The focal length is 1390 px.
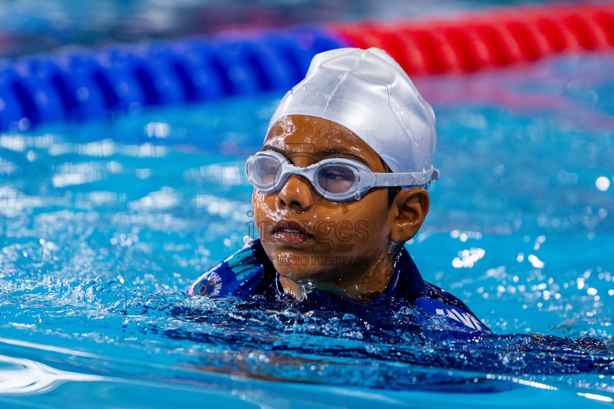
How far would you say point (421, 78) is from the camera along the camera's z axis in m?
13.3

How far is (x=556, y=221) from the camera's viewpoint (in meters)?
7.75

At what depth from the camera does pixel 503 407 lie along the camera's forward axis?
364cm

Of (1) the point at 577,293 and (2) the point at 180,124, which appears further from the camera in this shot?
(2) the point at 180,124

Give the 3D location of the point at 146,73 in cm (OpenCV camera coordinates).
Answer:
(-133, -108, 1153)

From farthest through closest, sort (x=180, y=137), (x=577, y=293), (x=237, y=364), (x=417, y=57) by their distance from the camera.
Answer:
(x=417, y=57) > (x=180, y=137) > (x=577, y=293) > (x=237, y=364)

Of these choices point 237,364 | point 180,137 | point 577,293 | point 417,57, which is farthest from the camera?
point 417,57

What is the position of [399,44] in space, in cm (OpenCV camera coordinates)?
(90, -156, 1354)

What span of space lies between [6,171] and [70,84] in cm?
238

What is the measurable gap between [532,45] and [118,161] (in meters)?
6.56

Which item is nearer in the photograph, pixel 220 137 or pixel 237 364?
pixel 237 364

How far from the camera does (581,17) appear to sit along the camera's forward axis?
15.5 m

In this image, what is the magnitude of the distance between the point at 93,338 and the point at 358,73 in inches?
42.3

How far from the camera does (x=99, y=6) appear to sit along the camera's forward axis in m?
19.4

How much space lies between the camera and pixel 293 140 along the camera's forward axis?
12.4 feet

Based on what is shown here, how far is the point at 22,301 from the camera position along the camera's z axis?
4422 millimetres

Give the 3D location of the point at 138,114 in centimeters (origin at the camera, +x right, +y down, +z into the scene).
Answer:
(-133, -71, 1102)

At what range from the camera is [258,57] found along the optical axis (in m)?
12.4

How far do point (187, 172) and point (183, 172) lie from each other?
3cm

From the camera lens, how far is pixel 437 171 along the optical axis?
4363 millimetres

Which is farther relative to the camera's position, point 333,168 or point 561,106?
point 561,106

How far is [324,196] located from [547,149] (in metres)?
6.28

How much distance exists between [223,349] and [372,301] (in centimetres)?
58
